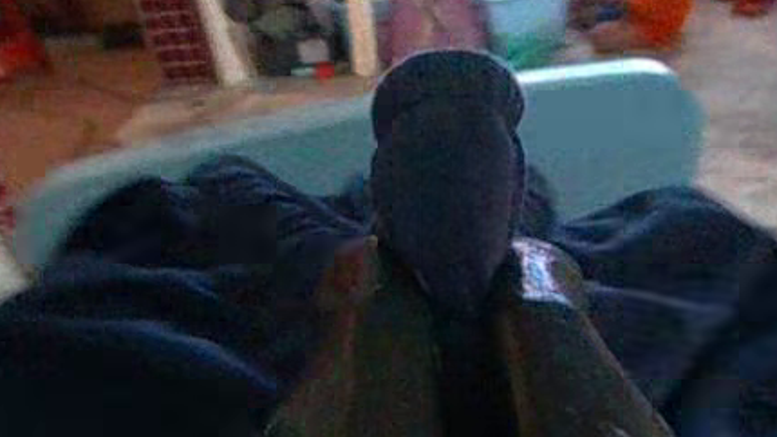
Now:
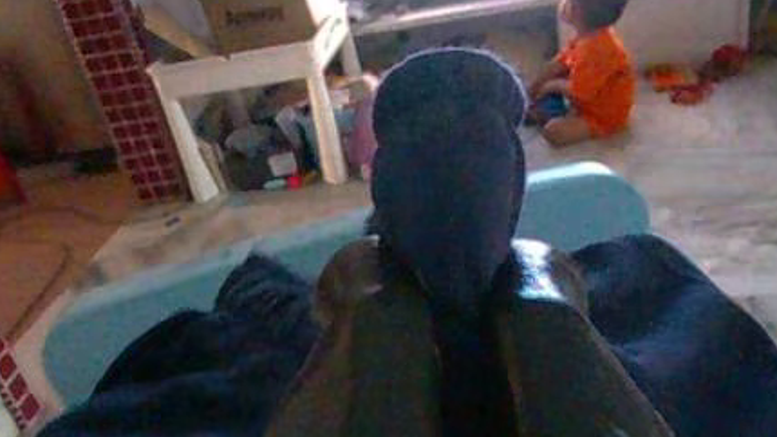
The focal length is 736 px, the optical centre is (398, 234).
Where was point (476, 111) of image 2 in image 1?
on the gripper
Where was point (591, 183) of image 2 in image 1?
[643, 83]
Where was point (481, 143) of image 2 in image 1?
on the gripper
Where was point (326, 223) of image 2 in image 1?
[338, 104]
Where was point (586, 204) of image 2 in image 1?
[632, 109]
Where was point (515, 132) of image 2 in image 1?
on the gripper
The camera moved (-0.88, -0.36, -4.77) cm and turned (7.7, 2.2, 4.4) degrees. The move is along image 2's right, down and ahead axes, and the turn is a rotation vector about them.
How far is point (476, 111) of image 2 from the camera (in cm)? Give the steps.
In image 1: it moves with the camera, so can't triangulate
Depth ≈ 8.4 cm
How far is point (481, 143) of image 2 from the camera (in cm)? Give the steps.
In image 1: it moves with the camera, so can't triangulate
Depth ≈ 8.2 cm
